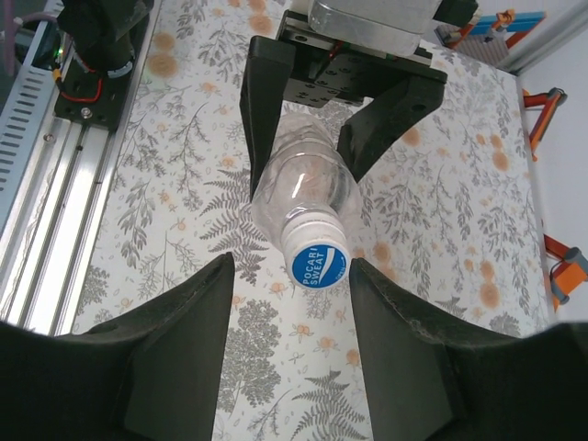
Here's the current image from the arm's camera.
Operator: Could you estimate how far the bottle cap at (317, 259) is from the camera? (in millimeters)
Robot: 159
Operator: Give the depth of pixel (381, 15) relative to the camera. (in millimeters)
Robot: 123
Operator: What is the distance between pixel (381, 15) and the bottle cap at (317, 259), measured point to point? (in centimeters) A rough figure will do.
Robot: 10
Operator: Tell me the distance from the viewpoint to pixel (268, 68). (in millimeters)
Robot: 174
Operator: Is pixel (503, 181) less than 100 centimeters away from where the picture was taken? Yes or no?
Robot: Yes
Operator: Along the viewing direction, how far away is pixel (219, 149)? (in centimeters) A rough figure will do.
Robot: 49
